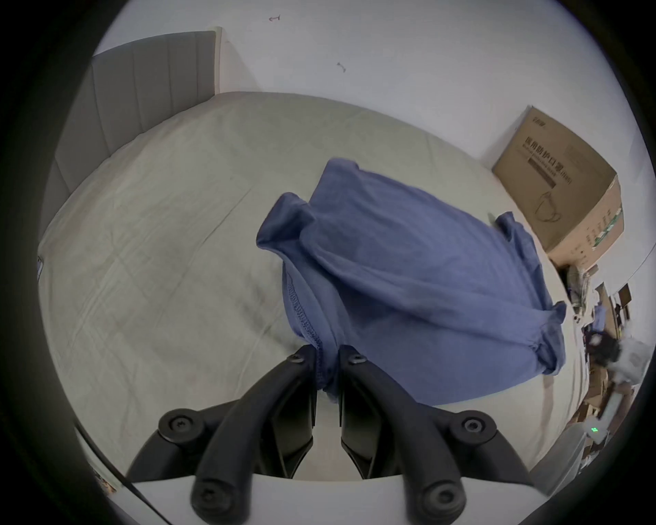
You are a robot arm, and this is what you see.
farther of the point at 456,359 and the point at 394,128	The point at 394,128.
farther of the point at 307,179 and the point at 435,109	The point at 435,109.
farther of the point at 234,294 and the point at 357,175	The point at 357,175.
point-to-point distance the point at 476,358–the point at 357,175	0.286m.
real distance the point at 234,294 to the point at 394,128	0.704m.
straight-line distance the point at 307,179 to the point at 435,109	0.862m.
